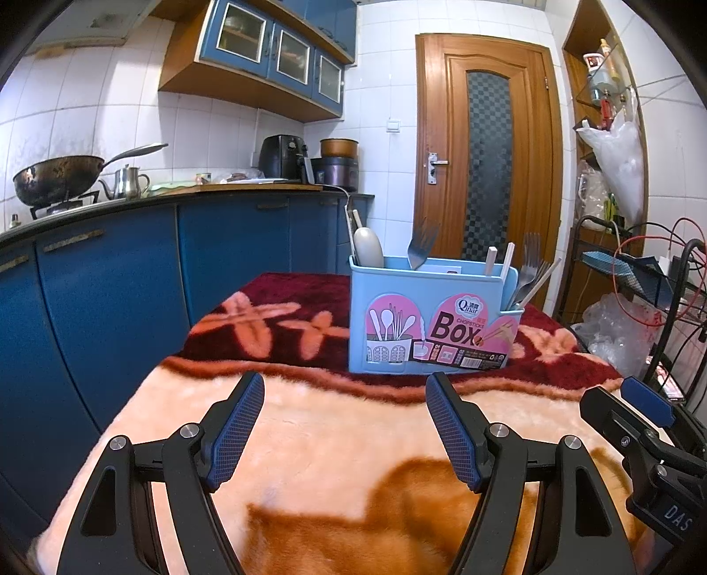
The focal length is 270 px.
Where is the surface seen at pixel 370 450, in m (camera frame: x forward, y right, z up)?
(0.175, 0.016, -0.105)

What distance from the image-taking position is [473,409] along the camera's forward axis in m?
0.083

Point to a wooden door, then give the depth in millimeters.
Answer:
[486,146], 1160 millimeters

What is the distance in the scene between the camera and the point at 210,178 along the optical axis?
3.596 ft

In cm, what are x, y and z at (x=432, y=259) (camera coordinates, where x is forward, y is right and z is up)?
(28.8, 9.3, 4.7)

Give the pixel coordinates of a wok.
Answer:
(57, 177)

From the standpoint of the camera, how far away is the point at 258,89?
931 mm

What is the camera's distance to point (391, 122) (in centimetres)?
137.1

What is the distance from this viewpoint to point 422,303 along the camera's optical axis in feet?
0.783

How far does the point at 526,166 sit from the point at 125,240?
5.645 feet

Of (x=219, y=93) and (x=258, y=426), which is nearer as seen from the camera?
(x=258, y=426)

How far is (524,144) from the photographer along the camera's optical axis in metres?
1.069

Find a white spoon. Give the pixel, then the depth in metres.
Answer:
[368, 247], 0.269 metres

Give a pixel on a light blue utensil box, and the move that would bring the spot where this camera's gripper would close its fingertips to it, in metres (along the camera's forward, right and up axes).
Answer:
[431, 319], offset (0.113, 0.077, 0.020)

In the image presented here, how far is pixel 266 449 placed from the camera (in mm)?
169

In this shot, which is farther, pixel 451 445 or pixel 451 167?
pixel 451 167

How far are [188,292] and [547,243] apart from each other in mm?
1662

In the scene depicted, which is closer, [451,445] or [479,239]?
[451,445]

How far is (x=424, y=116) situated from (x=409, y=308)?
1464 mm

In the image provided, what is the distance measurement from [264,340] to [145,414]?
0.168 metres

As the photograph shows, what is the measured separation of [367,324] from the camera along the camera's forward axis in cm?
25.1
